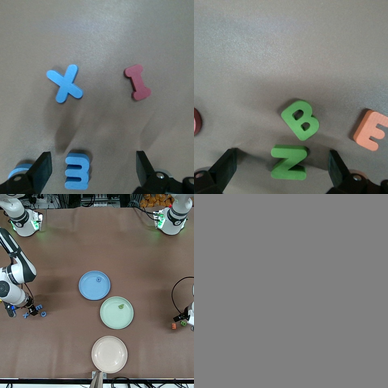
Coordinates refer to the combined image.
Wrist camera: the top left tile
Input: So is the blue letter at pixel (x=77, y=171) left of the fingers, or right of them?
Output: Left
